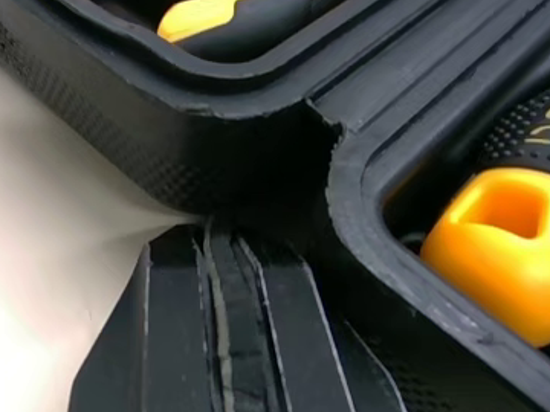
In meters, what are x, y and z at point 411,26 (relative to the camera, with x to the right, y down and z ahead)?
(0.020, -0.027, 0.095)

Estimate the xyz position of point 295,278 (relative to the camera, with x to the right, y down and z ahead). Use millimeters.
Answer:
(2, 8, 67)

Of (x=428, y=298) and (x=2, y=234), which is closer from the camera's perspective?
(x=428, y=298)

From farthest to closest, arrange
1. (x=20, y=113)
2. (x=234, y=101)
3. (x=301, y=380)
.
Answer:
(x=20, y=113) > (x=234, y=101) > (x=301, y=380)

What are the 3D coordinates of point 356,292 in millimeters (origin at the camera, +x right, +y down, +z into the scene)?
(9, 10, 70)

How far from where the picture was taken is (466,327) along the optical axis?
0.065 metres

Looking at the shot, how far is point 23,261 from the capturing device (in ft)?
0.302

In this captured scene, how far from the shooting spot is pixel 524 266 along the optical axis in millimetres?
77

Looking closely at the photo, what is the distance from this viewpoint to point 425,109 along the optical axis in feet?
0.277

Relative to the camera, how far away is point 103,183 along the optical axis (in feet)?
0.338

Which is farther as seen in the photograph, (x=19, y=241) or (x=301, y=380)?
(x=19, y=241)

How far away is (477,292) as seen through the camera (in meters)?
0.079

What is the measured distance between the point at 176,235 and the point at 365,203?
23 millimetres

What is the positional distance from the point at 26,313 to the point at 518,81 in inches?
3.34

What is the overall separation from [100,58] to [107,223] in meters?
0.031

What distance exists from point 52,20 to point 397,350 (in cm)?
6.3

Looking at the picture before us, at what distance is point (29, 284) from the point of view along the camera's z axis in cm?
9.0

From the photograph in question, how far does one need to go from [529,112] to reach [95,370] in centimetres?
7.7

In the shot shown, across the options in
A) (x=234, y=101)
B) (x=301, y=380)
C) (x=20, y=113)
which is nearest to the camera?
(x=301, y=380)

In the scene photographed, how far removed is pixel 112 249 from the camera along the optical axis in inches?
3.79

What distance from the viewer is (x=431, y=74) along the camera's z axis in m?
0.089
